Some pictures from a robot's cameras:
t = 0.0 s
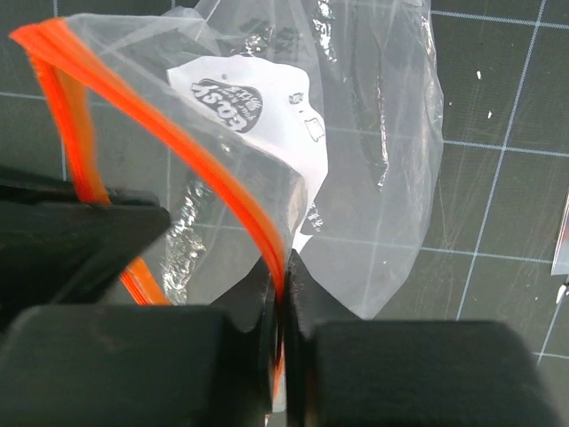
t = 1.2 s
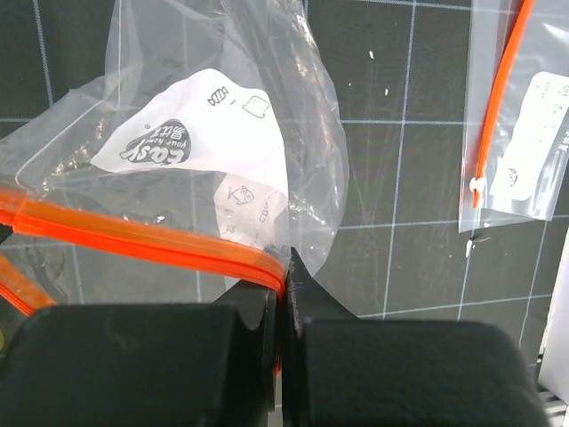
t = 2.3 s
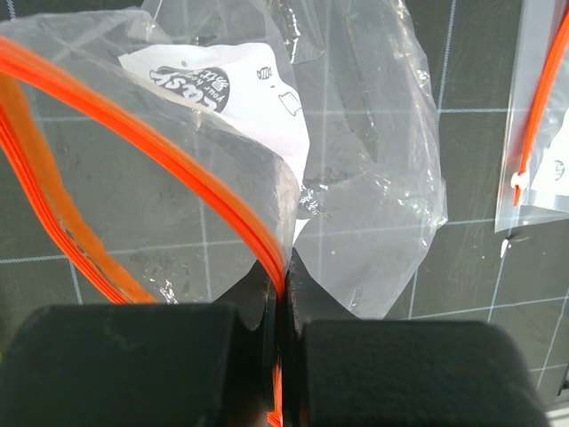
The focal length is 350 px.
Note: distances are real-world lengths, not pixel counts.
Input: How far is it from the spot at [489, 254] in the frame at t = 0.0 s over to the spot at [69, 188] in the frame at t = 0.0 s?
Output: 14.7 inches.
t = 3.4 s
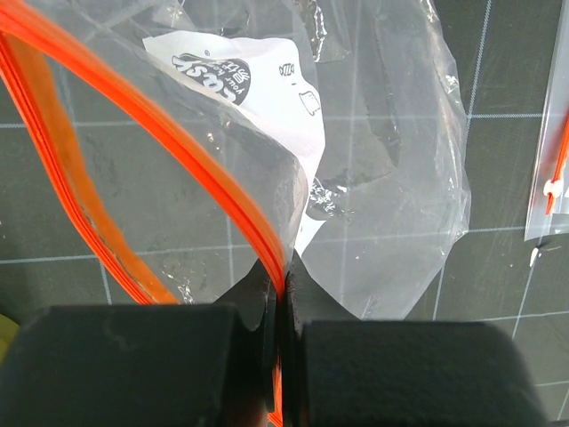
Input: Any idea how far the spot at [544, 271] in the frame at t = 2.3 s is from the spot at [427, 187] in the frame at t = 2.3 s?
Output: 7.9 inches.
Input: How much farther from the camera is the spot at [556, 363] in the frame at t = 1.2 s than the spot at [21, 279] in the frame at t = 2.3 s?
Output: 8.6 inches.
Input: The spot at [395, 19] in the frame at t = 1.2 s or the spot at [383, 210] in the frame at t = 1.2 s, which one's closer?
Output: The spot at [395, 19] in the frame at t = 1.2 s.
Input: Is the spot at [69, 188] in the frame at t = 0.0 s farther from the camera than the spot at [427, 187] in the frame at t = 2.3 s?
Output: No.
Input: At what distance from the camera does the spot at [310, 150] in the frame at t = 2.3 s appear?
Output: 11.5 inches.
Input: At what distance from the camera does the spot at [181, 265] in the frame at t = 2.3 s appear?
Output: 12.0 inches.
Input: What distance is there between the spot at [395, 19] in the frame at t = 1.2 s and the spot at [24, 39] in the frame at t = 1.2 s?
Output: 12.4 inches.
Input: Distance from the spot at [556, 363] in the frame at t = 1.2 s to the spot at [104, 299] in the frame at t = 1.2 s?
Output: 23.8 inches.
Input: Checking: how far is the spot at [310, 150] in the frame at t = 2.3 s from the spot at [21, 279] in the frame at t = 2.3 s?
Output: 10.2 inches.
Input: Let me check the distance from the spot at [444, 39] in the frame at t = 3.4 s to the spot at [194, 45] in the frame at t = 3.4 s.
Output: 7.6 inches.
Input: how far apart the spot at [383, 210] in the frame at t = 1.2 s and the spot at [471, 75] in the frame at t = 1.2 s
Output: 6.4 inches.
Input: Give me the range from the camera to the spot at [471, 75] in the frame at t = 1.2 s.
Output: 13.9 inches.
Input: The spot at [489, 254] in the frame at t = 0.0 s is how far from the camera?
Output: 14.1 inches.
